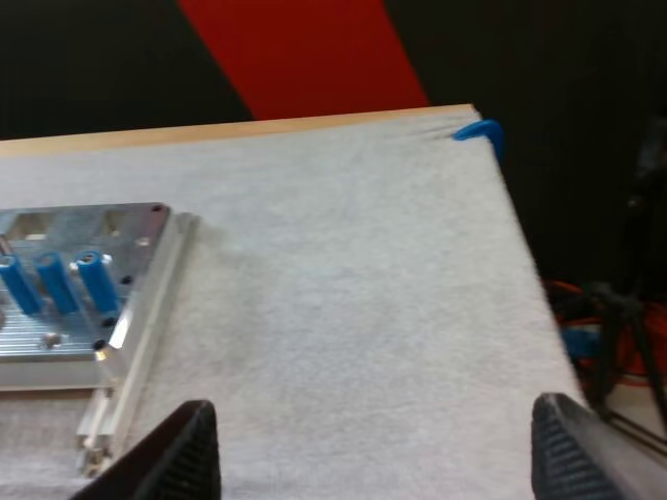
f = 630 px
In this image, the depth of pixel (466, 332) is roughly 20 inches.
The depth of pixel (576, 327) is 52 inches.
Pixel (100, 438) has a depth from the camera of 17 inches.
The distance from pixel (585, 173) to pixel (466, 332) is 32 inches.
